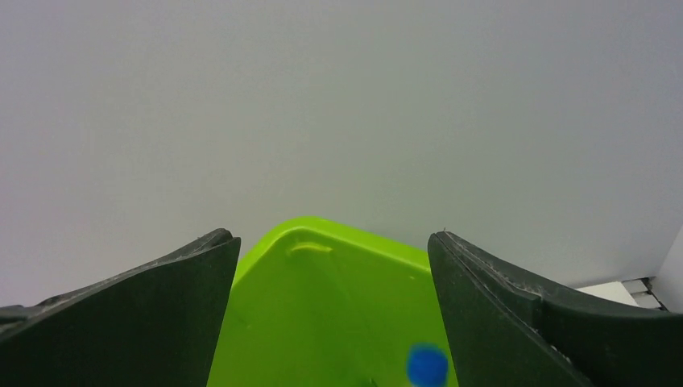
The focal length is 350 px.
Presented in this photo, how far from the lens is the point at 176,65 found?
0.336 m

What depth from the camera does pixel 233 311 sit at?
0.317 metres

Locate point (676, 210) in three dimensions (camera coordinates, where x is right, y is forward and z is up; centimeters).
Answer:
(47.0, 48.1, -2.5)

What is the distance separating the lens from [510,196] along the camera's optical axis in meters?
0.451

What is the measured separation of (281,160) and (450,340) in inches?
12.35

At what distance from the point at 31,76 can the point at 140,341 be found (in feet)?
1.301

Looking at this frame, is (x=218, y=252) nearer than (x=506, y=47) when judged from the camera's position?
Yes

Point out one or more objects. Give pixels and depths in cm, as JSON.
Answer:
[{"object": "glossy lime-green bin", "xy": [322, 322], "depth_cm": 41.6}]

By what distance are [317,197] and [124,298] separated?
0.368 metres

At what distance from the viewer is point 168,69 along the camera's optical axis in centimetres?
33.9

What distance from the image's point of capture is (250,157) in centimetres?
40.1

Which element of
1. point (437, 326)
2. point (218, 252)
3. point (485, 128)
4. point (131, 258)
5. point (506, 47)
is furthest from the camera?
point (131, 258)

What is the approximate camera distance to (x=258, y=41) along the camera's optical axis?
1.064ft

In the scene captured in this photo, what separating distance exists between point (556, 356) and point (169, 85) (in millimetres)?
379

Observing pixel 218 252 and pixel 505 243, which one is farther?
pixel 505 243

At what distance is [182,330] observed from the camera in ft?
0.323

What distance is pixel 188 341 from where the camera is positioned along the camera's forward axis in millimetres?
102

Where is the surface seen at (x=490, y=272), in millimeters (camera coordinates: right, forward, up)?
(41, 94, -22)
